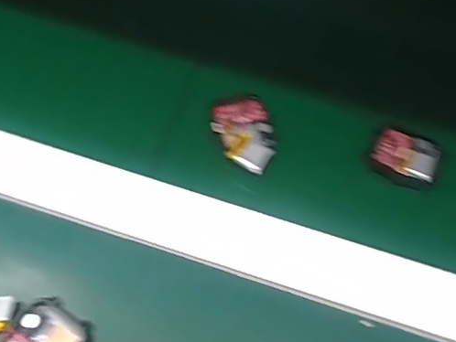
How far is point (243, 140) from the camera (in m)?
0.341
